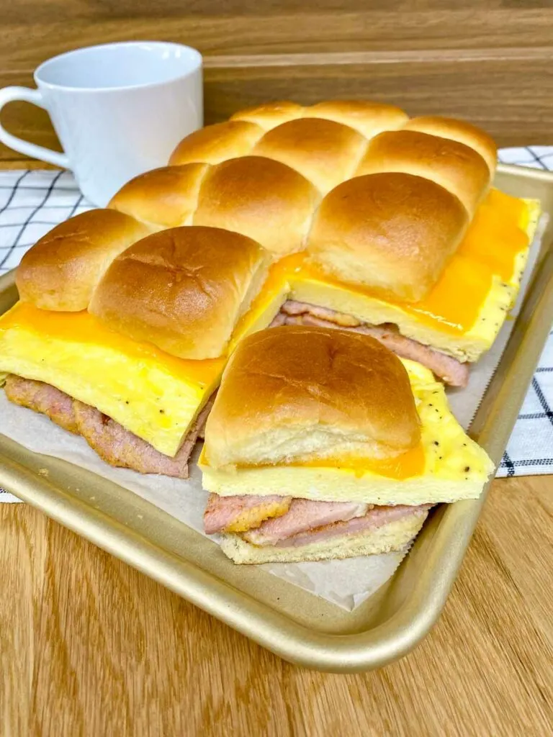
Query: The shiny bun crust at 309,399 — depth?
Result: About 23.4 centimetres.
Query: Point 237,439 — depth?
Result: About 23.4 centimetres.
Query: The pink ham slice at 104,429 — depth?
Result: About 27.6 centimetres.
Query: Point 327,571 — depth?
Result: About 24.3 centimetres.
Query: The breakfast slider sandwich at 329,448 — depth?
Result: About 23.9 centimetres.
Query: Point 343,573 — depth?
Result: About 24.3 centimetres.
